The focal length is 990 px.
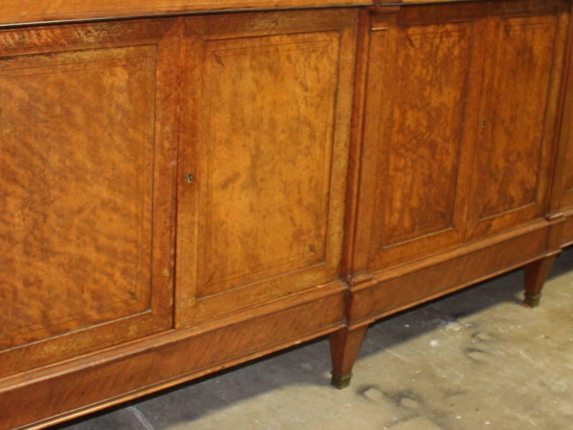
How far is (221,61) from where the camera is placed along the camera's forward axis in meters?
2.36

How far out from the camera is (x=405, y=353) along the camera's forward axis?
317 cm

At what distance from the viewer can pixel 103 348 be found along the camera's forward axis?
236 cm

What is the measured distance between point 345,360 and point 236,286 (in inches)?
19.7

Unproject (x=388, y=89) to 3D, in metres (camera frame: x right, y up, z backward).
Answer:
(0.28, 0.35, -2.74)

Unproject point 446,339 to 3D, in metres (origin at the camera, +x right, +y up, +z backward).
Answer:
(0.53, -0.41, -3.28)

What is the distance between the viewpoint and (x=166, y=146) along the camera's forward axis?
2.31 meters

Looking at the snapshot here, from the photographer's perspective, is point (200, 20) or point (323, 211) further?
point (323, 211)

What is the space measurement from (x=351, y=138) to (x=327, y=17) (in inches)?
13.9

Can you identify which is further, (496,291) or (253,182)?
(496,291)

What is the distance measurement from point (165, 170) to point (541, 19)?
56.1 inches

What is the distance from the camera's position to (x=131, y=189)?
2.28m

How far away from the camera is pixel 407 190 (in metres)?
2.93

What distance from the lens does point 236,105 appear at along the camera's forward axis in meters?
2.43

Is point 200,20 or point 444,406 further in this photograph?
point 444,406

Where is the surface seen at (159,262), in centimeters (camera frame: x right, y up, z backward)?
(-31, -12, -240)

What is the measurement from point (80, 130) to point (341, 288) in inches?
39.0

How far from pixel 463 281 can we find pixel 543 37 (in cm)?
82

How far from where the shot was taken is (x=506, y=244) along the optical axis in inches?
130

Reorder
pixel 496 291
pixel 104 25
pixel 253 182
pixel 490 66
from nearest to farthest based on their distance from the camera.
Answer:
1. pixel 104 25
2. pixel 253 182
3. pixel 490 66
4. pixel 496 291

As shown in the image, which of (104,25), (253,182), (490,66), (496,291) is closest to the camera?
(104,25)

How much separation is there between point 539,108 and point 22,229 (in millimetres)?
1822

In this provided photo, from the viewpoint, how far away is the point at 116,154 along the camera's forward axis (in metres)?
2.23
